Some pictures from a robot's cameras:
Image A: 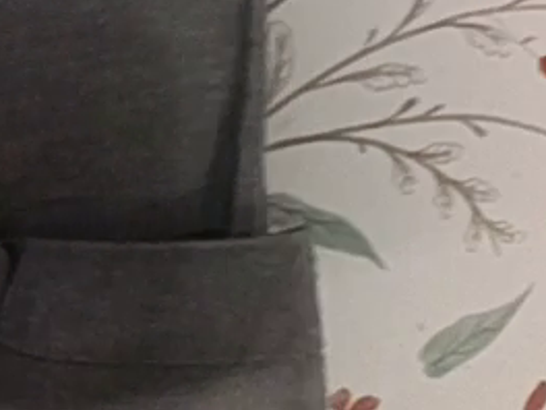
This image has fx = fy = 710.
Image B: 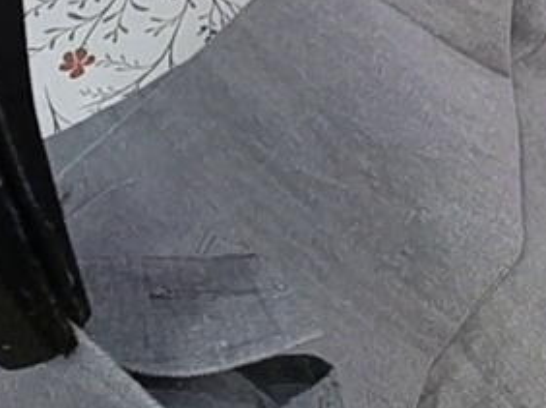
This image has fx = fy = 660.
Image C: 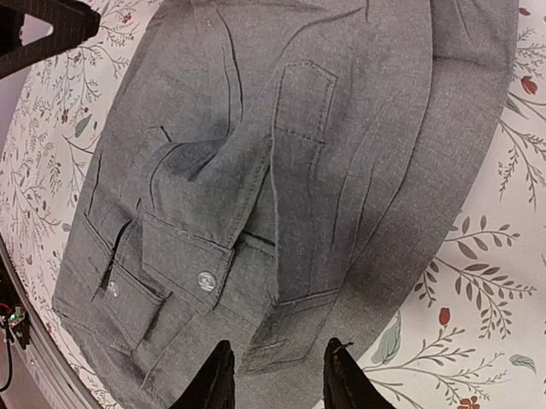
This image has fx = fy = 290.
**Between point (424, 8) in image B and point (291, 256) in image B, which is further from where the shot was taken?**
Point (424, 8) in image B

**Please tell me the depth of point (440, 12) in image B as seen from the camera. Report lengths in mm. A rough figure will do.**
322 mm

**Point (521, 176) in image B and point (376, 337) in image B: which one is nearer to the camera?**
Point (376, 337) in image B

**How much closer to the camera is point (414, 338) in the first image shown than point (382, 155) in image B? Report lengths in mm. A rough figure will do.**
124 mm

